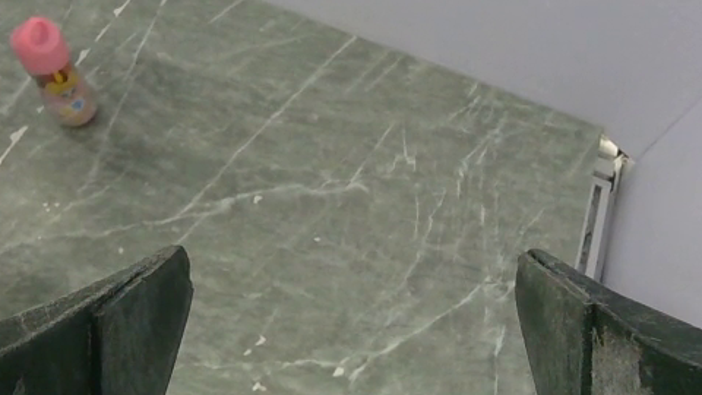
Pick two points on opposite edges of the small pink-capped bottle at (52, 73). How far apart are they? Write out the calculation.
True size ≈ 3.7 cm
Opposite edges: (37, 82), (71, 63)
Size in the image = √((71 − 37)² + (82 − 63)²) = 39 px
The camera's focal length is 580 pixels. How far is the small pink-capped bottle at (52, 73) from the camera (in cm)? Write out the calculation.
Distance from the camera = focal length × true size / size in the image = 580 × 3.7 / 39 = 55.0 cm
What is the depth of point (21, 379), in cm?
7.4
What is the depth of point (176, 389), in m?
0.508
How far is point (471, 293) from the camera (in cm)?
58.4
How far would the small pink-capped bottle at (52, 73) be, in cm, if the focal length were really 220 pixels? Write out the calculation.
Distance from the camera = focal length × true size / size in the image = 220 × 3.7 / 39 = 20.9 cm
